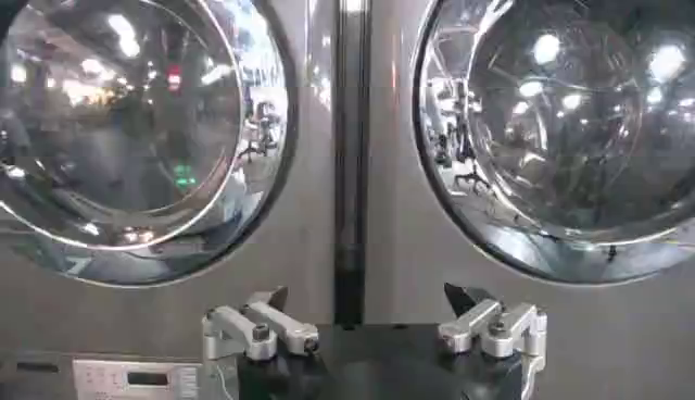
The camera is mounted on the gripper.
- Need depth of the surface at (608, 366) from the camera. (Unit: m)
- Estimated at 0.613 meters.
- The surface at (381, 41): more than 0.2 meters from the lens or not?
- Yep.
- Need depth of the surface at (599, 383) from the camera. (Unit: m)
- Roughly 0.619 meters from the viewpoint.
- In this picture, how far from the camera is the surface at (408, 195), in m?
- 0.577 meters or so.
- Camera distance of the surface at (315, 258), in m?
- The depth is 0.619 meters.
